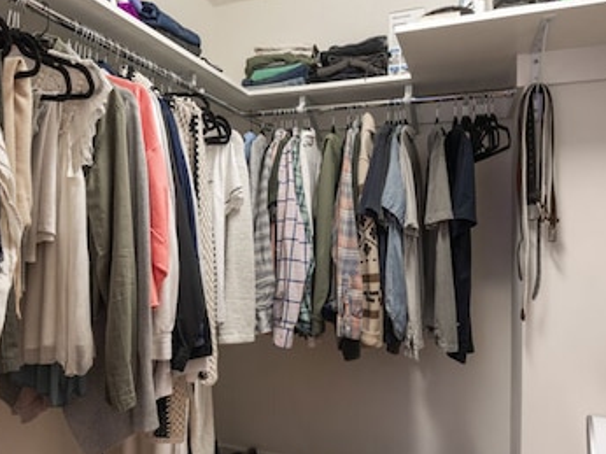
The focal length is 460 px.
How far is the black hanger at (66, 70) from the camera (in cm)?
102.1
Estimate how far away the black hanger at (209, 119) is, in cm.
149.7
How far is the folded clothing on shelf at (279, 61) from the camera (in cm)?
210.0
